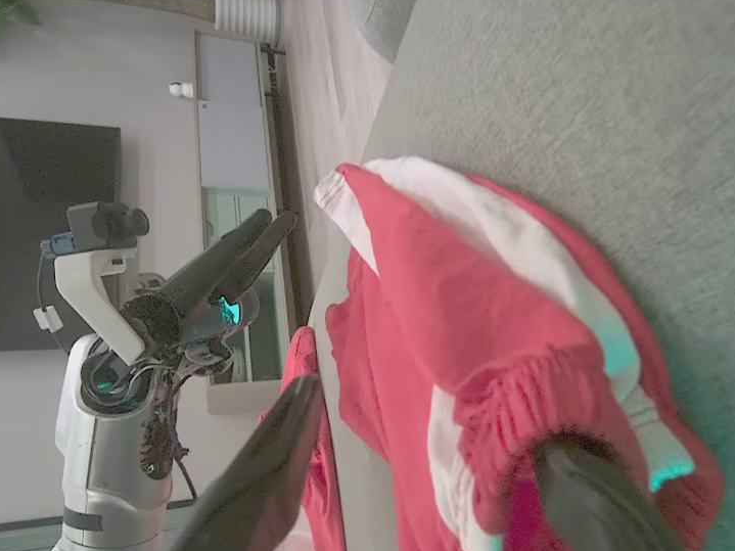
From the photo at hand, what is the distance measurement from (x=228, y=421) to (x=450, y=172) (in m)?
2.40

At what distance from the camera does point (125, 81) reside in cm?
315.6

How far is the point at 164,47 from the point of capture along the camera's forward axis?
131.90 inches

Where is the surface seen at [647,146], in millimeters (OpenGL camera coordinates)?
(72, 33, -128)

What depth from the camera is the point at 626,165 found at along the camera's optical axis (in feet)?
0.44

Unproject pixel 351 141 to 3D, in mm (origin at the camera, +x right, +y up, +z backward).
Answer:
(-51, 452, -1824)

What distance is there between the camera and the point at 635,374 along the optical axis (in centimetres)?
11.1

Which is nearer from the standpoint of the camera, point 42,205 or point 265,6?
point 42,205

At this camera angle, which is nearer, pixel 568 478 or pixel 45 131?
pixel 568 478

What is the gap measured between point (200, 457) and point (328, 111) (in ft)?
5.18

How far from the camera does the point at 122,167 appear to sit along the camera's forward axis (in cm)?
281.5

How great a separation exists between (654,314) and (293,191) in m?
2.90

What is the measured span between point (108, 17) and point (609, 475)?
12.818 feet

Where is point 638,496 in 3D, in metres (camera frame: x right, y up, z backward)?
(0.041, -0.033, -0.069)

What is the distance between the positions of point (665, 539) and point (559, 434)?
2.8cm

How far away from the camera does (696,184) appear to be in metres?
0.11

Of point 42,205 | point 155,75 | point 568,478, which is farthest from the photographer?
point 155,75

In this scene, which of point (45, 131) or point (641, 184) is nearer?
point (641, 184)

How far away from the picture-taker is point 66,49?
3.12 m

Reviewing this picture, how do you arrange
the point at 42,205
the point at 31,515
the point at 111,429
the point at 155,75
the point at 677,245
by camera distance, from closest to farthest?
the point at 677,245
the point at 111,429
the point at 31,515
the point at 42,205
the point at 155,75

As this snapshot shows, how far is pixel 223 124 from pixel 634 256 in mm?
2813

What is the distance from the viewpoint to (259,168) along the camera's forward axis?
2.67m

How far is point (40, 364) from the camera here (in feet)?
7.51
